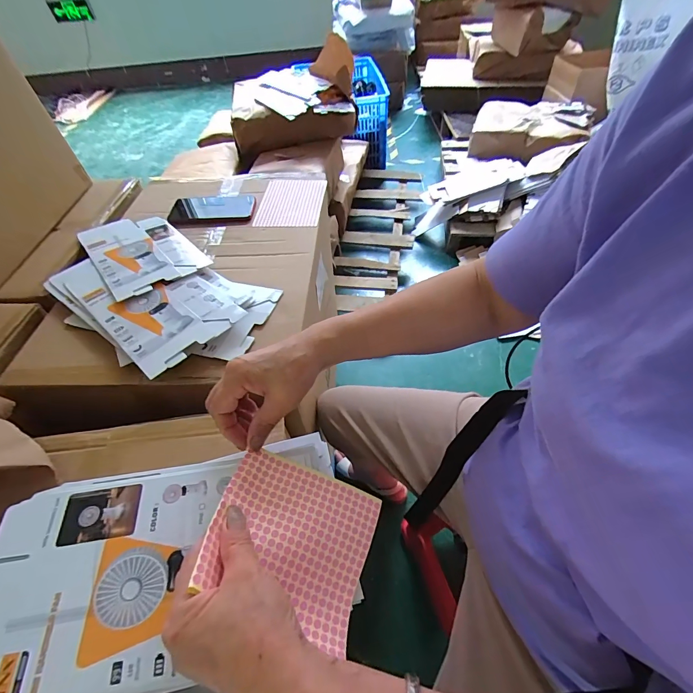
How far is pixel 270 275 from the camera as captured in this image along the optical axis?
0.587m

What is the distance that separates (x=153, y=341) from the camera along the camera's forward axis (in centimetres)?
46.4

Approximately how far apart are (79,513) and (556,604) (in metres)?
0.387

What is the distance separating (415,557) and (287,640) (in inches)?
32.49

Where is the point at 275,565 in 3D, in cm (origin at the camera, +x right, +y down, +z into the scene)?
(-5.4, 16.6, 27.0)

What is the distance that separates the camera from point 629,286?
0.621 ft

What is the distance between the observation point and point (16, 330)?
22.00 inches

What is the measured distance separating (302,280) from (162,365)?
247 millimetres

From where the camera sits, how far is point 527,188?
158.2 cm

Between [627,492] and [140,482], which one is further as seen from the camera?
[140,482]

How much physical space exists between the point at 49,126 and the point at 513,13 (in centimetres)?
248.9

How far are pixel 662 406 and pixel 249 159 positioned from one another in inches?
67.07

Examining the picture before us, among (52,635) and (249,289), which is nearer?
(52,635)

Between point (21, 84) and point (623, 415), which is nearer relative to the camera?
point (623, 415)

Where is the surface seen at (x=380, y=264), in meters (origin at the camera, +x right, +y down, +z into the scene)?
(0.139, -0.333, 1.445)

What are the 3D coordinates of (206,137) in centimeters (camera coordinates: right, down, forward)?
(-72.3, -107.8, 183.6)

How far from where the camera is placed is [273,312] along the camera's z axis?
0.525 metres

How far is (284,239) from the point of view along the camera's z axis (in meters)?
0.652

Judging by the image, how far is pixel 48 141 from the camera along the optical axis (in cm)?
75.4

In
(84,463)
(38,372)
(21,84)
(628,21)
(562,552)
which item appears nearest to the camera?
(562,552)

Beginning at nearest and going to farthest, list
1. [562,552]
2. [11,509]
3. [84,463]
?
1. [562,552]
2. [11,509]
3. [84,463]

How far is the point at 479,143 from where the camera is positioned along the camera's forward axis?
1.774 meters
